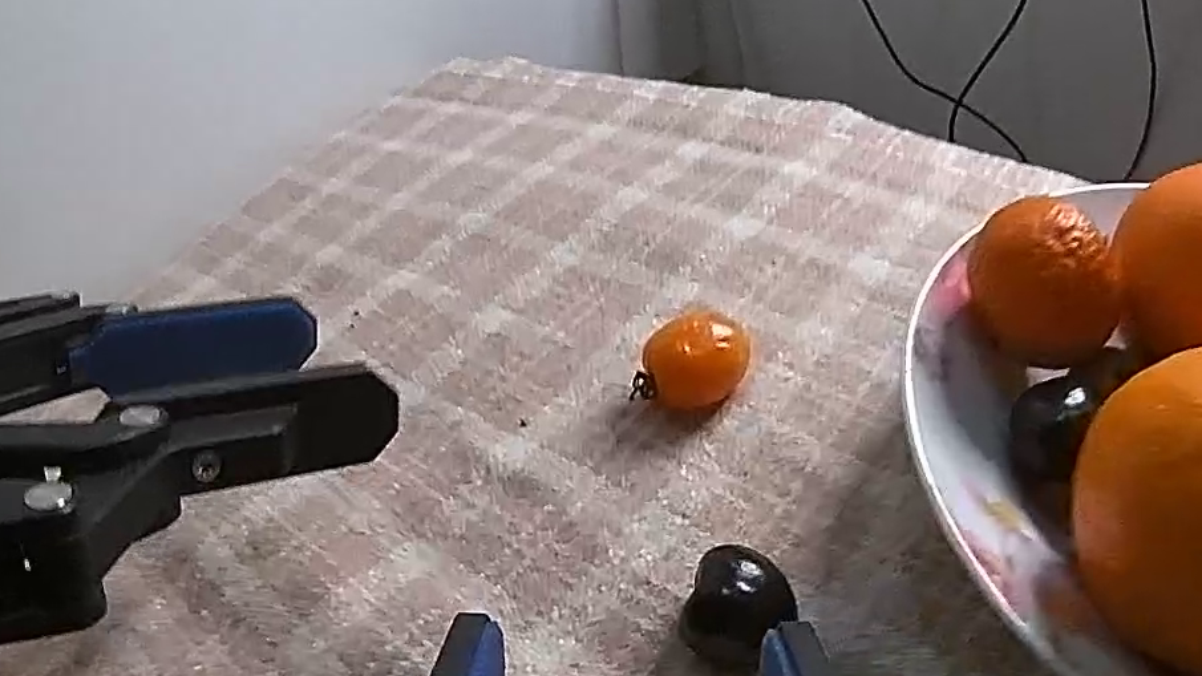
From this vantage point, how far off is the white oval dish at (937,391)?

around 16.7cm

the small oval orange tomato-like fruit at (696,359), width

around 2.7cm

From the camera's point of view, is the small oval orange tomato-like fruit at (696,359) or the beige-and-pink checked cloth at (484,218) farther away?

the beige-and-pink checked cloth

